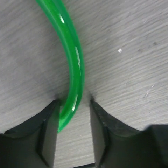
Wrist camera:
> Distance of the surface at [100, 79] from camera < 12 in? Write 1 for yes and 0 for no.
1
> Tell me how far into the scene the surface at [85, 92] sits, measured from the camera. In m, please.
Somewhere near 0.141 m.
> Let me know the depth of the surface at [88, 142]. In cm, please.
About 20.2 cm from the camera.
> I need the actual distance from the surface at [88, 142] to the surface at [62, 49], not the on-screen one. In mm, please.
That's roughly 139 mm.
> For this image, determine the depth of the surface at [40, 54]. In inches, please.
It's about 4.5 in away.
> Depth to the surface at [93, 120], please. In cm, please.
11.7 cm, roughly.
